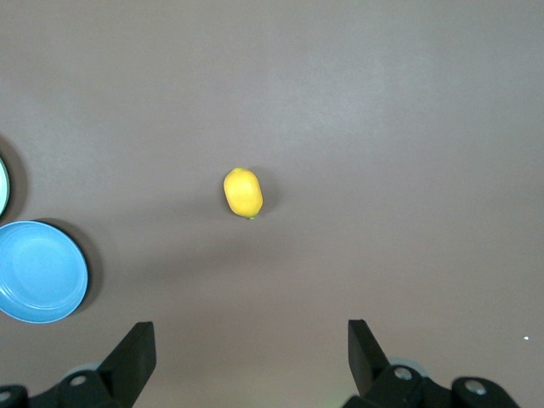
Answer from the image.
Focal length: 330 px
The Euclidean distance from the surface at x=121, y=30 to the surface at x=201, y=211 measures 13.1 in.
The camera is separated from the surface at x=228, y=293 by 24.5 in.
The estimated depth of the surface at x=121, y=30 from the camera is 21.5 in.
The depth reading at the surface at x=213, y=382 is 25.8 in.
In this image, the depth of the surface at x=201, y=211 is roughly 23.5 in.
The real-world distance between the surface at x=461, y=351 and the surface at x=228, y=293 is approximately 18.5 in.
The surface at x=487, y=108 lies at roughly 22.0 in from the camera.
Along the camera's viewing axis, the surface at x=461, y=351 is 25.1 in out.
